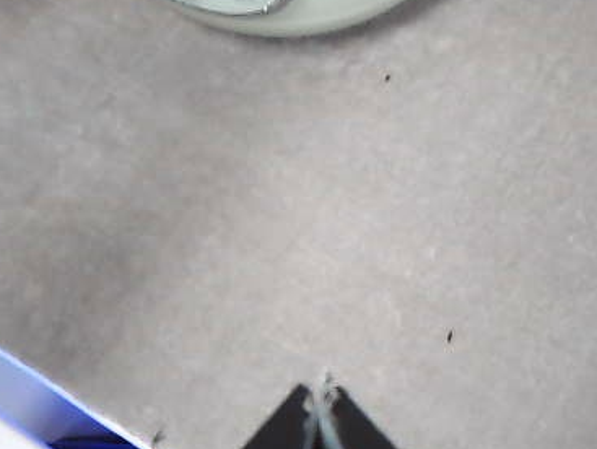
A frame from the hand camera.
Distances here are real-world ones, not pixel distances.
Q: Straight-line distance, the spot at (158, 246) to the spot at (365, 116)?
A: 5.7 inches.
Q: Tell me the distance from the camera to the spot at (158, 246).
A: 16.7 inches.
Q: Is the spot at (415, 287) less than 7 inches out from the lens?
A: No.
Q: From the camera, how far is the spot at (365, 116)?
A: 17.4 inches.
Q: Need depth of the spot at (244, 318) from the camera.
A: 15.8 inches.
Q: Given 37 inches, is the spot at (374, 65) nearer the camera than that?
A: Yes.
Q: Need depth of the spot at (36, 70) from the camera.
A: 18.9 inches.
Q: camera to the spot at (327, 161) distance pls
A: 17.0 inches.
